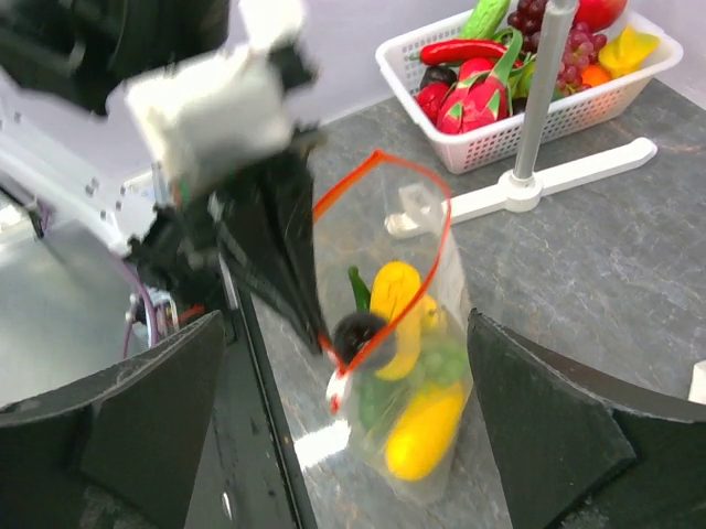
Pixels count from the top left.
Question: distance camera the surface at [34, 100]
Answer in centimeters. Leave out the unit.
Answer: 63

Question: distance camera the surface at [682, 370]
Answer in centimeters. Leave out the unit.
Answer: 44

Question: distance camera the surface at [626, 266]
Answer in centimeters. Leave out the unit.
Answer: 51

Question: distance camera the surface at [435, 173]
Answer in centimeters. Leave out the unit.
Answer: 64

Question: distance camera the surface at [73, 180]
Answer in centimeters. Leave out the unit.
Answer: 43

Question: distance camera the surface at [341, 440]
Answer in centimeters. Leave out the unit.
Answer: 46

